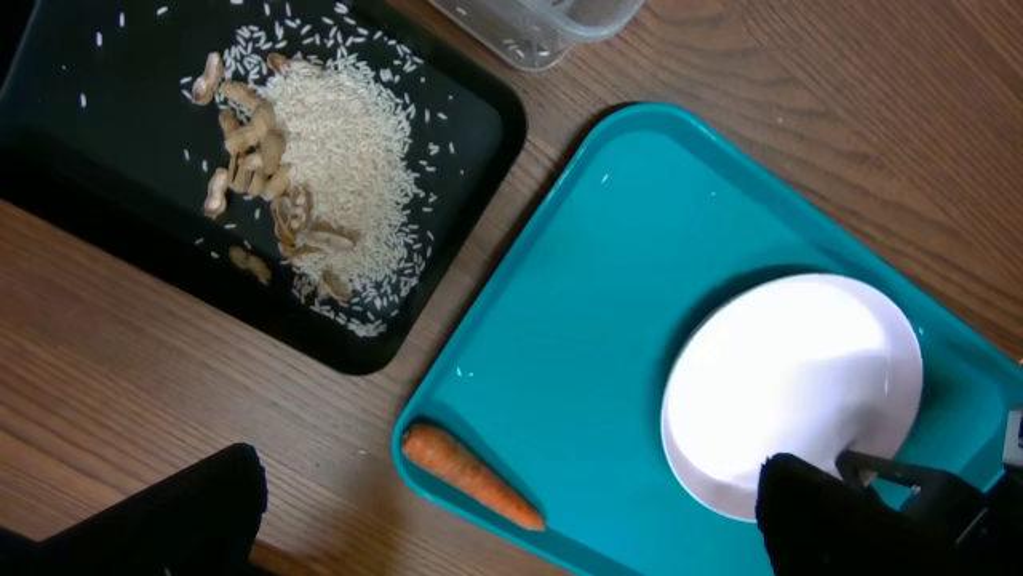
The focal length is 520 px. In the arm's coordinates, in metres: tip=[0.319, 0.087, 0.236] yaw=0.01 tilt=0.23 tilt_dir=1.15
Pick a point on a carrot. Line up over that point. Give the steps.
Carrot: at (432, 448)
Spot straight below the gripper: (474, 248)
Offset right in the picture ≈ -0.029 m
Offset up in the picture ≈ -0.129 m
Picture right, in the arm's axes = (cos(yaw), sin(yaw)) = (cos(0.01), sin(0.01)) = (1.000, 0.010)
Picture up, in the arm's axes = (-sin(yaw), cos(yaw)) = (-0.010, 1.000)
Move = offset right × picture right + offset up × picture up = -0.029 × (1.000, 0.010) + (-0.129) × (-0.010, 1.000) = (-0.028, -0.129) m
Target = tip + move = (0.319, 0.087) + (-0.028, -0.129) = (0.291, -0.042) m
Length of the move = √((-0.028)² + (-0.129)²) = 0.132 m
Lined up to begin with (within 0.02 m)? 0.132 ≥ 0.02, so no
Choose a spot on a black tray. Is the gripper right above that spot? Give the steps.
Black tray: at (93, 162)
Spot straight below the gripper: (474, 248)
Offset right in the picture ≈ -0.219 m
Offset up in the picture ≈ 0.052 m
Picture right, in the arm's axes = (cos(yaw), sin(yaw)) = (cos(0.01), sin(0.01)) = (1.000, 0.010)
Picture up, in the arm's axes = (-sin(yaw), cos(yaw)) = (-0.010, 1.000)
Move = offset right × picture right + offset up × picture up = -0.219 × (1.000, 0.010) + 0.052 × (-0.010, 1.000) = (-0.220, 0.050) m
Target = tip + move = (0.319, 0.087) + (-0.220, 0.050) = (0.099, 0.137) m
Length of the move = √((-0.220)² + 0.050²) = 0.226 m
Lined up (within 0.02 m)? 0.226 ≥ 0.02, so no
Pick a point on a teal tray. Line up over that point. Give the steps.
Teal tray: at (665, 226)
Spot straight below the gripper: (474, 248)
Offset right in the picture ≈ 0.122 m
Offset up in the picture ≈ 0.014 m
Picture right, in the arm's axes = (cos(yaw), sin(yaw)) = (cos(0.01), sin(0.01)) = (1.000, 0.010)
Picture up, in the arm's axes = (-sin(yaw), cos(yaw)) = (-0.010, 1.000)
Move = offset right × picture right + offset up × picture up = 0.122 × (1.000, 0.010) + 0.014 × (-0.010, 1.000) = (0.122, 0.015) m
Target = tip + move = (0.319, 0.087) + (0.122, 0.015) = (0.441, 0.102) m
Length of the move = √(0.122² + 0.015²) = 0.123 m
Lined up to begin with (within 0.02 m)? 0.123 ≥ 0.02, so no
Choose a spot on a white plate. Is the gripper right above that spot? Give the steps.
White plate: at (796, 378)
Spot straight below the gripper: (474, 248)
Offset right in the picture ≈ 0.227 m
Offset up in the picture ≈ -0.094 m
Picture right, in the arm's axes = (cos(yaw), sin(yaw)) = (cos(0.01), sin(0.01)) = (1.000, 0.010)
Picture up, in the arm's axes = (-sin(yaw), cos(yaw)) = (-0.010, 1.000)
Move = offset right × picture right + offset up × picture up = 0.227 × (1.000, 0.010) + (-0.094) × (-0.010, 1.000) = (0.228, -0.092) m
Target = tip + move = (0.319, 0.087) + (0.228, -0.092) = (0.547, -0.005) m
Length of the move = √(0.228² + (-0.092)²) = 0.246 m
Lined up (within 0.02 m)? 0.246 ≥ 0.02, so no
